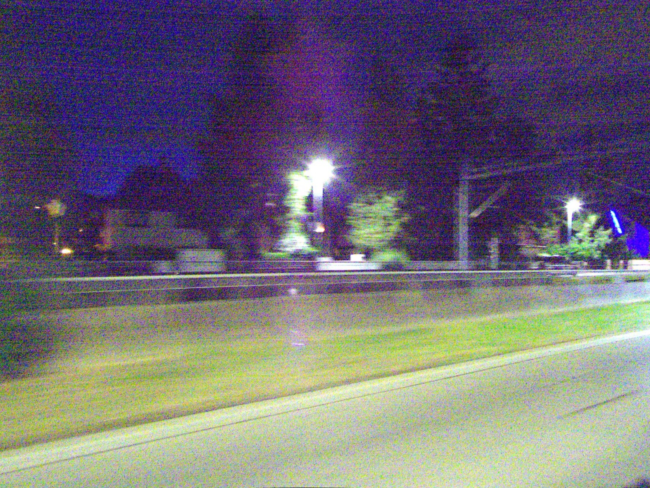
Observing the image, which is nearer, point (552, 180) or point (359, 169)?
point (359, 169)

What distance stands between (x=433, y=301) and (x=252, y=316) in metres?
3.63

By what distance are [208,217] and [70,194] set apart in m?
10.2

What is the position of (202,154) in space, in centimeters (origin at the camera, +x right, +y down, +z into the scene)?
(-678, -471, 2176)

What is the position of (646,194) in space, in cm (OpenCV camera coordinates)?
(1118, -167, 1445)

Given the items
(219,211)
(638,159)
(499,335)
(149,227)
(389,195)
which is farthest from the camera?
(149,227)

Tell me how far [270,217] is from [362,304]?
16549mm

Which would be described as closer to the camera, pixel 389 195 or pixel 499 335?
pixel 499 335

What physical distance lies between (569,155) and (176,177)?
32.3m

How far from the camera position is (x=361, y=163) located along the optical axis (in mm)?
27847

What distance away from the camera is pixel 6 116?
14.1ft

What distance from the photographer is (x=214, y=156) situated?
2008cm

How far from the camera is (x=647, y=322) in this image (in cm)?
834

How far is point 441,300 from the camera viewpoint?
7681mm

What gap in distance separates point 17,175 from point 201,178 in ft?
55.3

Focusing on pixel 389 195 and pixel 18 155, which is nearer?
pixel 18 155

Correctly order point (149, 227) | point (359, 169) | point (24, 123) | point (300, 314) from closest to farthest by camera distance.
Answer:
point (24, 123), point (300, 314), point (359, 169), point (149, 227)

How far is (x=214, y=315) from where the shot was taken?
523 centimetres

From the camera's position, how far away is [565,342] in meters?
6.38

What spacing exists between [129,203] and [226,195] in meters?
17.0

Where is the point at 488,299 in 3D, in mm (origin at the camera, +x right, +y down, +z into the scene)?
(3366, 1095, 8393)

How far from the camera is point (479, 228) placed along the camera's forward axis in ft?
101

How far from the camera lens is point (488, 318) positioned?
27.2 feet
